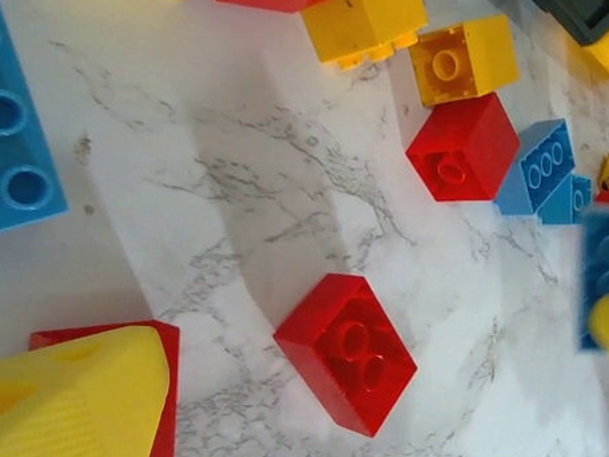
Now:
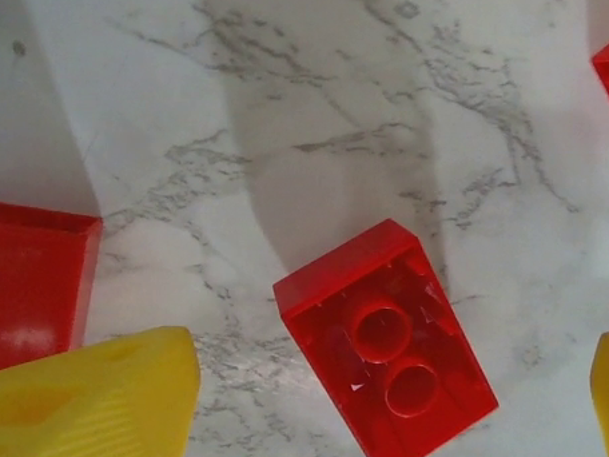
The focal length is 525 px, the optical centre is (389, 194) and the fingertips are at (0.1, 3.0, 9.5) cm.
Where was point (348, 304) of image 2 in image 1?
[337, 327]
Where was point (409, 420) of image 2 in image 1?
[374, 392]
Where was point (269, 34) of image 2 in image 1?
[240, 170]
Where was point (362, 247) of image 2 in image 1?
[328, 292]
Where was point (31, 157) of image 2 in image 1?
[102, 286]
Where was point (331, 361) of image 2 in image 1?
[334, 366]
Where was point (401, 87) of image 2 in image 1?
[316, 189]
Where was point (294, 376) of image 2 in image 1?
[286, 398]
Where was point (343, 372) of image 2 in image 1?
[340, 371]
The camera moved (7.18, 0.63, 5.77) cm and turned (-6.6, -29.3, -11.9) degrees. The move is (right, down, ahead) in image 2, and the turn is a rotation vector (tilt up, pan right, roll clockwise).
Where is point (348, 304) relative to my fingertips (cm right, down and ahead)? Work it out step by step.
In image 1: (337, 327)
Lens distortion: small
Without the rotation = (337, 327) rotated by (6.6, 29.3, 11.9) degrees = (592, 286)
Shift in x = 592 - 348 = 244 px
Pixels from centre = 592 - 389 = 203 px
Depth = (focal length * move right - pixels from centre * move ahead) / shift = (525 * 7.18 - 203 * 5.77) / 244 = (3769.5 - 1171.31) / 244 = 2598.19 / 244 = 10.6 cm
Right of the camera = (x - centre x) * depth / focal length = (348 - 389) * 10.6 / 525 = -0.8 cm
Down from the camera = (y - centre y) * depth / focal length = (304 - 194) * 10.6 / 525 = 2.2 cm
Offset = (right, down, depth) - fingertips = (-0.8, 2.2, 10.6) - (0.1, 3.0, 9.5) = (-0.9, -0.8, 1.1) cm
Is that point where the fingertips would close? maybe
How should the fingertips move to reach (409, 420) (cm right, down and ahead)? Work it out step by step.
In image 1: (374, 392)
Lens distortion: small
Without the rotation = (374, 392) rotated by (6.6, 29.3, 11.9) degrees = (617, 363)
Shift in x = 617 - 409 = 208 px
Pixels from centre = 617 - 389 = 228 px
Depth = (focal length * move right - pixels from centre * move ahead) / shift = (525 * 7.18 - 228 * 5.77) / 208 = (3769.5 - 1315.56) / 208 = 2453.94 / 208 = 11.8 cm
Right of the camera = (x - centre x) * depth / focal length = (409 - 389) * 11.8 / 525 = 0.4 cm
Down from the camera = (y - centre y) * depth / focal length = (420 - 194) * 11.8 / 525 = 5.1 cm
Offset = (right, down, depth) - fingertips = (0.4, 5.1, 11.8) - (0.1, 3.0, 9.5) = (0.3, 2.1, 2.3) cm
Is that point where the fingertips would close? no
